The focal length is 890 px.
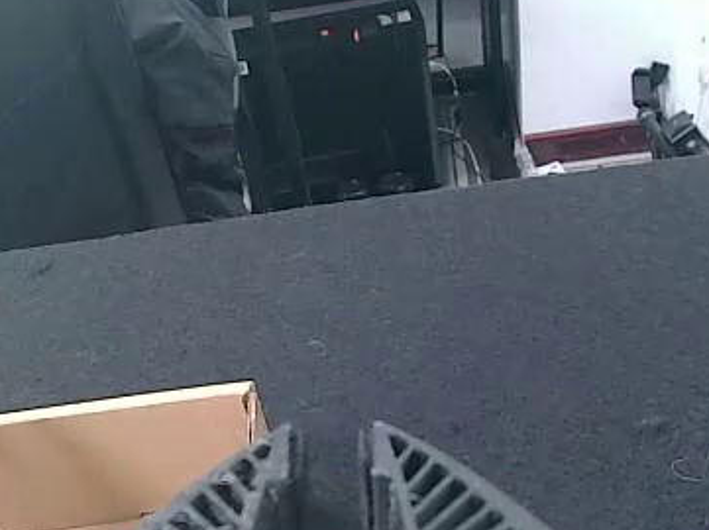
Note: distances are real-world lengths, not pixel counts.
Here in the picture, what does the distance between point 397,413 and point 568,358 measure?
0.214 feet

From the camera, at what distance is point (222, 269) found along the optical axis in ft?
1.301

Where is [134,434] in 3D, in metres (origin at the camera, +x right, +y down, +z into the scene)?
(-0.069, 0.053, 0.277)

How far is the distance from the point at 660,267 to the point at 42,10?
477 mm

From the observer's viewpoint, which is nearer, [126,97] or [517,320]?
[517,320]

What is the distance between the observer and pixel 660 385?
301 mm

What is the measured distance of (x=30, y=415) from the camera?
0.277 metres

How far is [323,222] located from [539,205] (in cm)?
9.9

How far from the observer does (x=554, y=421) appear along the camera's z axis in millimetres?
297

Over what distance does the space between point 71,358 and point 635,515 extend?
228 mm

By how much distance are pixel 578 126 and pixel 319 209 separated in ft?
4.020

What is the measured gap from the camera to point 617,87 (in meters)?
1.524

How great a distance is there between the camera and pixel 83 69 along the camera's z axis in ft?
2.185

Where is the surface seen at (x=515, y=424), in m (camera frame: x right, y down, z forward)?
(0.055, 0.054, 0.298)

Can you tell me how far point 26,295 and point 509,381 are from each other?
0.737 feet

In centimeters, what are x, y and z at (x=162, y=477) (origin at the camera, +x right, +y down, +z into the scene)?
(-6.2, 6.9, 28.6)

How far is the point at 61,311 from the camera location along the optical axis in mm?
393

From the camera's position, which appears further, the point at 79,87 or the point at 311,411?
the point at 79,87

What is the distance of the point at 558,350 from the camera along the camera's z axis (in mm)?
323

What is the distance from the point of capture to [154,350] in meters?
0.361
